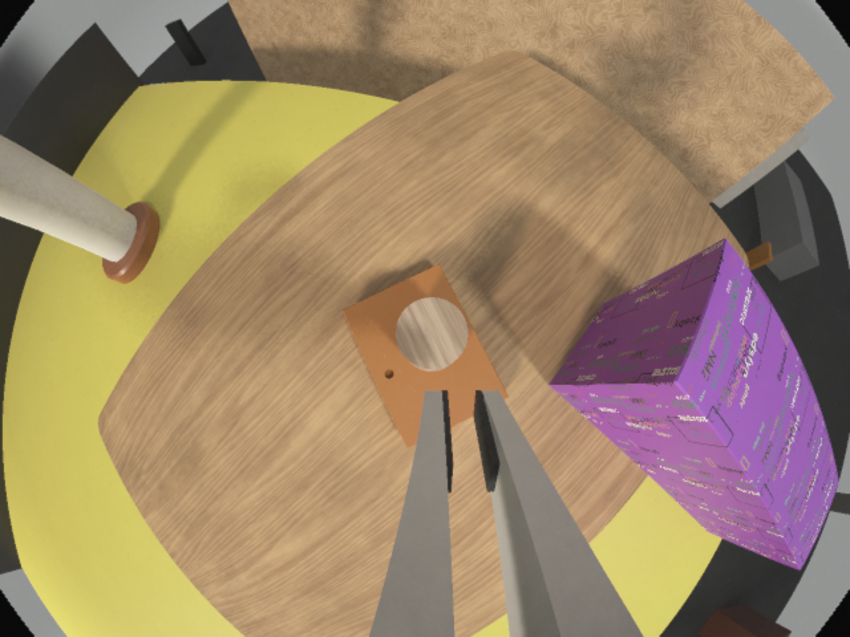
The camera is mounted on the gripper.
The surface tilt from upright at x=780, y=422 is 90 degrees.
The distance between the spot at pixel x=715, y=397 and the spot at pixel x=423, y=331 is 129 mm.
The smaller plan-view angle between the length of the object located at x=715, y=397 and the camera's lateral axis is 41 degrees.
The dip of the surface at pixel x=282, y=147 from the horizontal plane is 0 degrees.
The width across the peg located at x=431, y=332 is 34 mm.
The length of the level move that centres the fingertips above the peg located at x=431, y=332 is 32 mm.
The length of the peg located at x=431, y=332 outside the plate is 43 mm.
